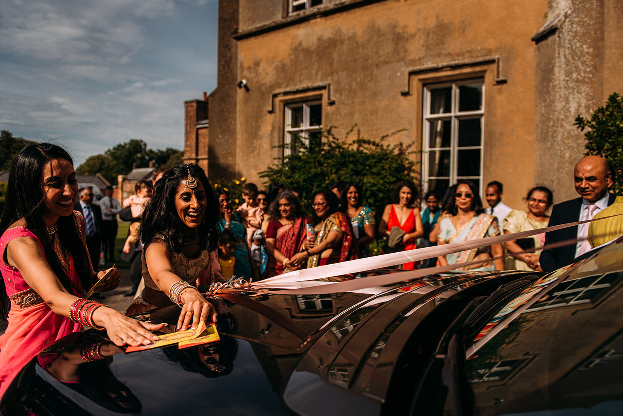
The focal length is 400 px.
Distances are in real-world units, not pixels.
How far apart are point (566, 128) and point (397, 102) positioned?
3239mm

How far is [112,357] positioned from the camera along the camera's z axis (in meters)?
1.37

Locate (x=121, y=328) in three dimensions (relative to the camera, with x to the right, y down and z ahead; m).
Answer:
(-0.71, 0.45, 1.50)

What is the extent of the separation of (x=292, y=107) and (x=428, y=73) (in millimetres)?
3610

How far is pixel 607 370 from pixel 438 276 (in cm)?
138

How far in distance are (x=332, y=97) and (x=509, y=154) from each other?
398 cm

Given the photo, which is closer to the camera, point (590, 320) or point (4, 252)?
point (590, 320)

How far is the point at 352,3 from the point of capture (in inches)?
344

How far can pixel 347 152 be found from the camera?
8531 millimetres

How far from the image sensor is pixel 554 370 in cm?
98

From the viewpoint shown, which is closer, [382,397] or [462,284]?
[382,397]

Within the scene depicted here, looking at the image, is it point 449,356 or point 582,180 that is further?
point 582,180

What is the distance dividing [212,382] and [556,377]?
920 mm

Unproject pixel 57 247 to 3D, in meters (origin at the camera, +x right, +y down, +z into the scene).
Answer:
(-1.30, 0.20, 2.04)

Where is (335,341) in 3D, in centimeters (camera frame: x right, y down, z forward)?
(8, 43, 130)

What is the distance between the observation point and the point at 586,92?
19.3 feet

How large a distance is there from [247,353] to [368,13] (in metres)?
8.77

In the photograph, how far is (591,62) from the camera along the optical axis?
5797mm

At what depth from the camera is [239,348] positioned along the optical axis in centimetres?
140

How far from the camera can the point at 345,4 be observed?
8.82 metres

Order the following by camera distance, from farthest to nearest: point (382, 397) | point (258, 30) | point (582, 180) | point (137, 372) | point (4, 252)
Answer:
point (258, 30), point (582, 180), point (4, 252), point (137, 372), point (382, 397)

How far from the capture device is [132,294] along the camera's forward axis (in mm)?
6195

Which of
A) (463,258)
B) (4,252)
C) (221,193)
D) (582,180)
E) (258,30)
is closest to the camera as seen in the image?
(4,252)
